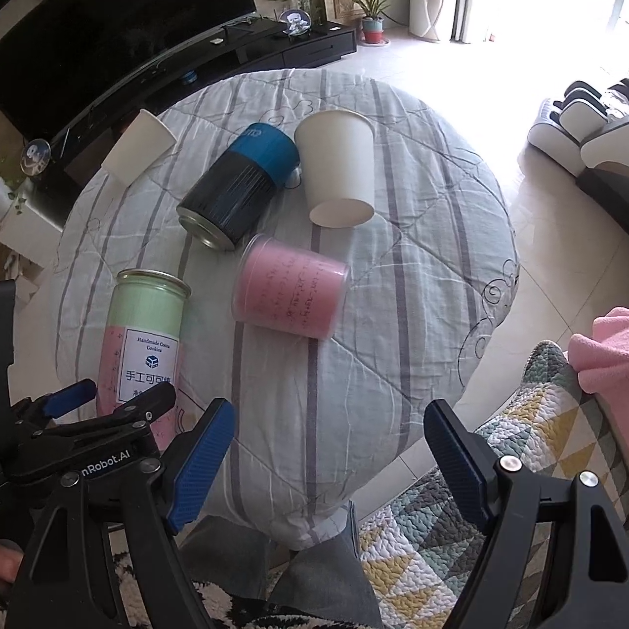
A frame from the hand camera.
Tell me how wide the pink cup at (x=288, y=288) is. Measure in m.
0.070

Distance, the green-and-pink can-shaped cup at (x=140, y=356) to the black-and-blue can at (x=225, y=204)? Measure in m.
0.133

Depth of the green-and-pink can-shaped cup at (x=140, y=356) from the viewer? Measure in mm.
185

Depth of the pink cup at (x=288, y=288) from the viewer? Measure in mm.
188

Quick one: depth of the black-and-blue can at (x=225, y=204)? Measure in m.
0.219

